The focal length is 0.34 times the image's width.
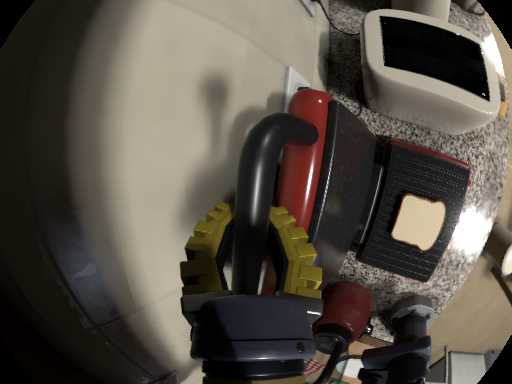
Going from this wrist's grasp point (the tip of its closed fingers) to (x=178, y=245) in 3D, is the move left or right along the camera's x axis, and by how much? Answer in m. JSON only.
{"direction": "left", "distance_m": 0.077}

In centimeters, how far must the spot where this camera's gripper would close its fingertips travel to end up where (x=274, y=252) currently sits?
2.6

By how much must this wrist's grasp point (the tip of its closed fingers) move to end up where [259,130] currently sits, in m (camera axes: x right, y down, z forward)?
(0.006, -0.057, -0.031)

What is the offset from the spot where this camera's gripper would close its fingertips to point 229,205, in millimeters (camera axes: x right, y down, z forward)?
(-14, -15, 0)

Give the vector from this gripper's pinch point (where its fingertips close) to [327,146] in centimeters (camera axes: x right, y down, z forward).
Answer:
(6.1, -6.1, 0.9)

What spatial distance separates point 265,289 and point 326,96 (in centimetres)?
21.3

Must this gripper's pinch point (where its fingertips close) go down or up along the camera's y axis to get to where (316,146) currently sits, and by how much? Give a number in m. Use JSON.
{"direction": "up", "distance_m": 0.061}

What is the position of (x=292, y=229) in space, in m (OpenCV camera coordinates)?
(0.022, 0.023, 0.105)

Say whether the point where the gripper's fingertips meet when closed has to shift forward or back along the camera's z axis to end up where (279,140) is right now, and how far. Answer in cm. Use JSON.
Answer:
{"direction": "back", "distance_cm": 2.9}

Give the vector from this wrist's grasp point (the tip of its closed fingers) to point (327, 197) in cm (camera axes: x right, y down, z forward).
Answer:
(6.4, -2.0, 1.9)

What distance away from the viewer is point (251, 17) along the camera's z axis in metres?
0.139

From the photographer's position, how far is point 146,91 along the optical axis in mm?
99

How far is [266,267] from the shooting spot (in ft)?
0.613

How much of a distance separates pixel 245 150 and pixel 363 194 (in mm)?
251

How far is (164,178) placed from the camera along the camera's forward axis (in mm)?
136

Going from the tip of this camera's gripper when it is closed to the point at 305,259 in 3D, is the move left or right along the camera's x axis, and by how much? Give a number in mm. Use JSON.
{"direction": "right", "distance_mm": 30}

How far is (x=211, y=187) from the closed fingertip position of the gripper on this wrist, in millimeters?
82

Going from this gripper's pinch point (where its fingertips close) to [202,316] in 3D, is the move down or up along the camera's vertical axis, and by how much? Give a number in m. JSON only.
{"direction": "down", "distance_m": 0.020}

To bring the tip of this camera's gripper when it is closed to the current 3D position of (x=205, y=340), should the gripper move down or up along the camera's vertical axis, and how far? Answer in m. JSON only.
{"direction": "down", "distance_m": 0.023}

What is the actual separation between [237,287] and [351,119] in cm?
17.4
